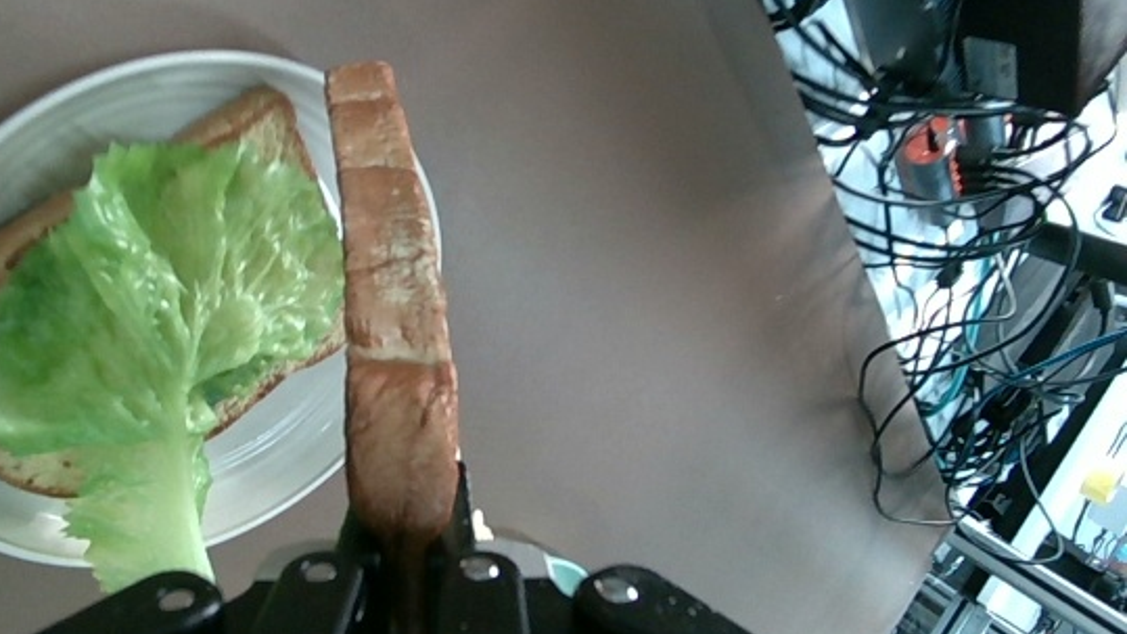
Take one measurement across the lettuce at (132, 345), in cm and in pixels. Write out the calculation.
Physical size ≈ 7.9 cm
Opposite edges: (9, 285), (234, 395)
Size in pixels = √((234 − 9)² + (395 − 285)²) = 250 px
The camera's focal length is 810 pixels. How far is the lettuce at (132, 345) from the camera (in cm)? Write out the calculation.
Distance from the camera = focal length × physical size / size in pixels = 810 × 7.9 / 250 = 25.6 cm
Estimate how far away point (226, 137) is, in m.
0.271
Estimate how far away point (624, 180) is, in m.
0.444
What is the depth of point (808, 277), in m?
0.615
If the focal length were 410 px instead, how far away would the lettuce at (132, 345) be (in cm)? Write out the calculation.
Distance from the camera = focal length × physical size / size in pixels = 410 × 7.9 / 250 = 13.0 cm
